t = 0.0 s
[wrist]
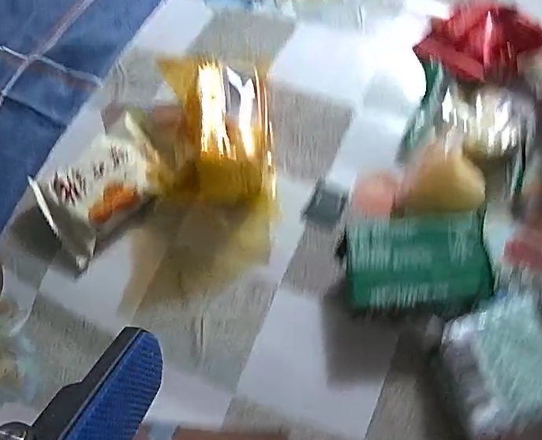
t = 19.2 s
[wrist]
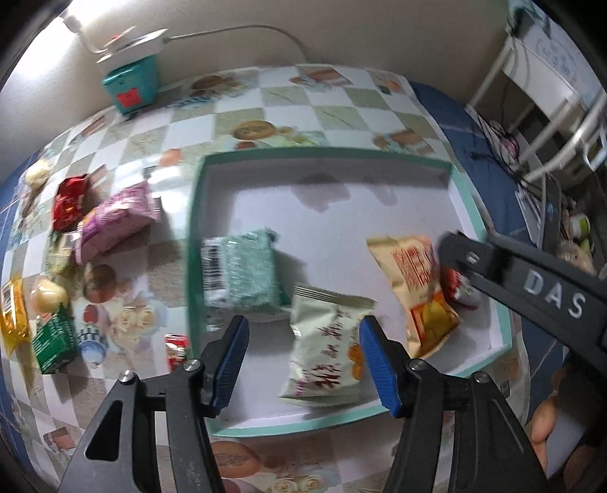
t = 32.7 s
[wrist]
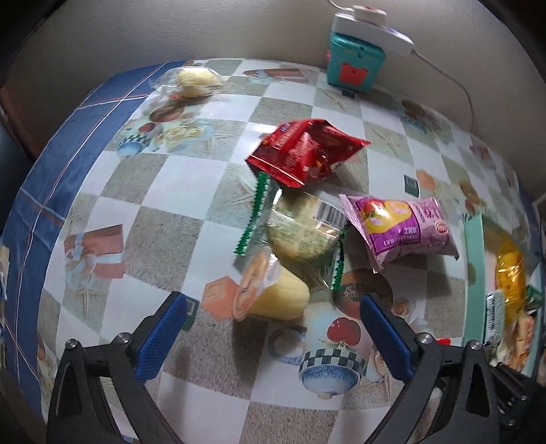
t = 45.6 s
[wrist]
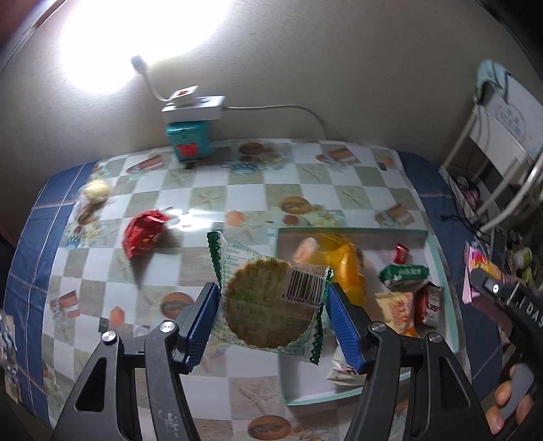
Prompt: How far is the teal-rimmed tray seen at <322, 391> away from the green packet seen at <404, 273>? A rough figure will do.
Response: That's roughly 19 centimeters.

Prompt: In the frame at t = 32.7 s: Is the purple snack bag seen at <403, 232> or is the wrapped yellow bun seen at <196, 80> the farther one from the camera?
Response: The wrapped yellow bun is the farther one.

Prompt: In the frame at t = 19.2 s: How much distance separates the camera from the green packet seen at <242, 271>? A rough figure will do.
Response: Its depth is about 16 centimeters.

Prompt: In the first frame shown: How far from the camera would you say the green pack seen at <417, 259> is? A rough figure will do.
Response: I'd say 22 centimeters.

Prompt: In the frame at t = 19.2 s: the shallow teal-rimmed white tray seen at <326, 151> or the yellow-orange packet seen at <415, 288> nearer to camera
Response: Looks like the yellow-orange packet.

